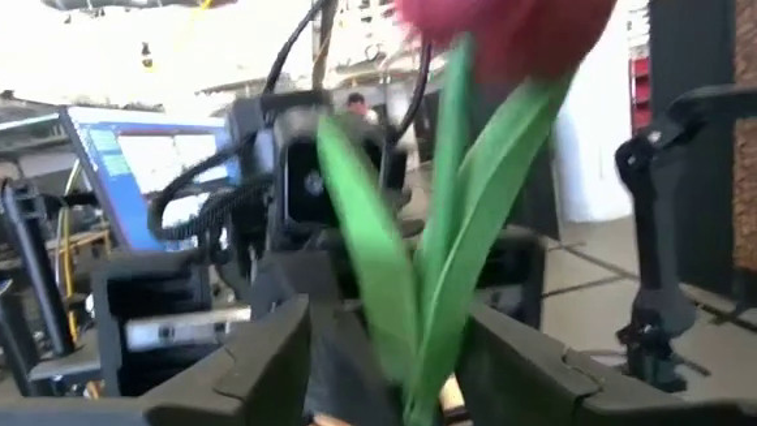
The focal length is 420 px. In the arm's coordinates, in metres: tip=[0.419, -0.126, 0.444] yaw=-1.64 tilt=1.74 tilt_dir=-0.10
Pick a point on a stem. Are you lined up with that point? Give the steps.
Stem: pixel (425, 378)
Spot straight below the gripper: (388, 345)
Offset right in the picture: about 0.007 m
Offset up in the picture: about -0.010 m
Picture right, in the arm's axes = (cos(yaw), sin(yaw)) = (cos(-1.64), sin(-1.64)) = (-0.069, -0.998)
Picture up, in the arm's axes = (-sin(yaw), cos(yaw)) = (0.998, -0.069)
Move = offset right * picture right + offset up * picture up = 0.007 * (-0.069, -0.998) + (-0.010) * (0.998, -0.069) = (-0.010, -0.006) m
Goal = tip + move = (0.419, -0.126) + (-0.010, -0.006) = (0.409, -0.132) m
Distance to move = sqrt((-0.010)^2 + (-0.006)^2) = 0.012 m
Lined up (within 0.02 m)? 0.012 < 0.02, so yes
